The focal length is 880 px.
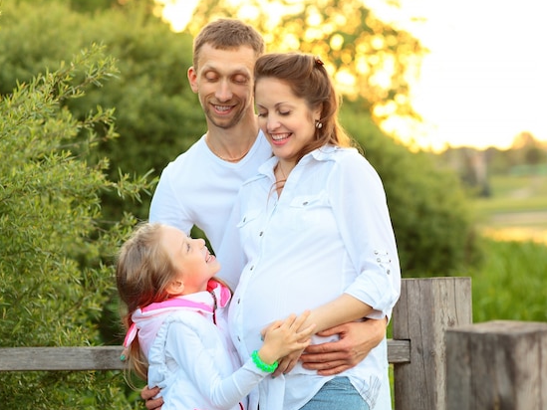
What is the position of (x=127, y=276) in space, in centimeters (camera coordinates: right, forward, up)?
(-46, 274, -22)

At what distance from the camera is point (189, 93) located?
22.7 ft

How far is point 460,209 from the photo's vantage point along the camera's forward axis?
9.75 metres

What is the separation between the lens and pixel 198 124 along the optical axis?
674cm

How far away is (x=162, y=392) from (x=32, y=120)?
60.1 inches

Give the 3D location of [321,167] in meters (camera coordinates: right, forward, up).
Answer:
(0.15, 2.68, 0.11)

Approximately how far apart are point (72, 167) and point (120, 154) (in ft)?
9.55

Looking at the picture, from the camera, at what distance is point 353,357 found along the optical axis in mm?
2560

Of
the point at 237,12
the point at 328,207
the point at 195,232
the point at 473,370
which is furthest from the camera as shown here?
the point at 237,12

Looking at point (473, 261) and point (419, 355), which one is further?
point (473, 261)

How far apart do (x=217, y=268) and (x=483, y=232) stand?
8.87 meters

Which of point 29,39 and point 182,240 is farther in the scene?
point 29,39

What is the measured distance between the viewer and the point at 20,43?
22.0 feet

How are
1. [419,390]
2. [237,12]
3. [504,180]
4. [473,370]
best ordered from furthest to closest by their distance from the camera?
[504,180]
[237,12]
[419,390]
[473,370]

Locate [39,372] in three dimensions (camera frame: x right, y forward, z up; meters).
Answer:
(-1.01, 3.78, -0.72)

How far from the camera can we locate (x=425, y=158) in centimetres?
1017

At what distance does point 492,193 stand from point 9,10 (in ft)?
152

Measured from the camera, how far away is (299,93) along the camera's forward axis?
8.86ft

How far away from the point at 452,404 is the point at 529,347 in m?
0.25

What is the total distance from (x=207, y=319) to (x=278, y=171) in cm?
54

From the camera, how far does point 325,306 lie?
8.34 feet

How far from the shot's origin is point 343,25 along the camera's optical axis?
42.9ft

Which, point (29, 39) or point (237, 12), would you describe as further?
point (237, 12)
